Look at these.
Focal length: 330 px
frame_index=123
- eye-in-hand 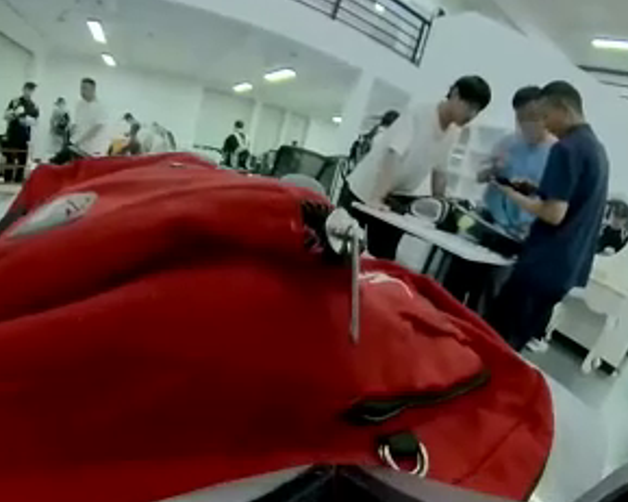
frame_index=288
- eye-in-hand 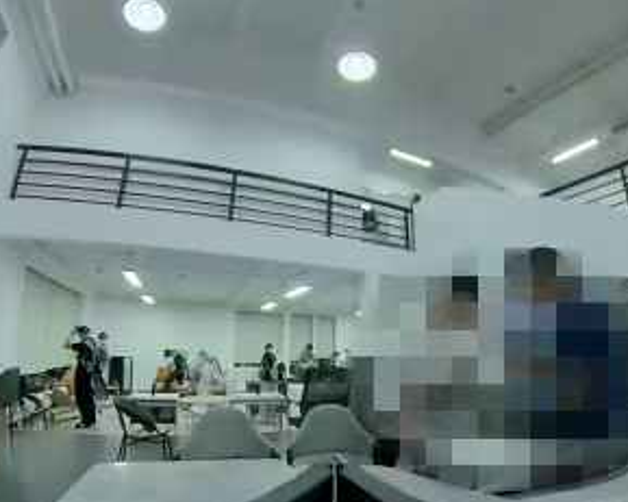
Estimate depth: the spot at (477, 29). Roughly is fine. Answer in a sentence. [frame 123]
It's about 3.92 metres away.
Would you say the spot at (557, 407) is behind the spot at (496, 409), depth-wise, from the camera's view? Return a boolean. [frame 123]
True
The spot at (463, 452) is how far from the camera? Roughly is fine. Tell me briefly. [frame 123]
0.16 metres or so.
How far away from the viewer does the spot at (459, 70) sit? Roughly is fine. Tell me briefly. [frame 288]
Roughly 4.42 metres from the viewpoint.
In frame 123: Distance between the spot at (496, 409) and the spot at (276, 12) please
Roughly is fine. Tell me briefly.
Somewhere around 4.60 metres.
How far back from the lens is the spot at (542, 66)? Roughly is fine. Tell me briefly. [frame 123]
Looks like 3.16 metres.
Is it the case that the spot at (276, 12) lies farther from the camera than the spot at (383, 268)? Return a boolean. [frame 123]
True
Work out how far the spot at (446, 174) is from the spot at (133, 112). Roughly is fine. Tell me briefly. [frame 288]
5.46 metres or so.
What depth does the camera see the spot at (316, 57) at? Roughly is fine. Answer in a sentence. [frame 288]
The spot at (316, 57) sits about 4.38 metres away.
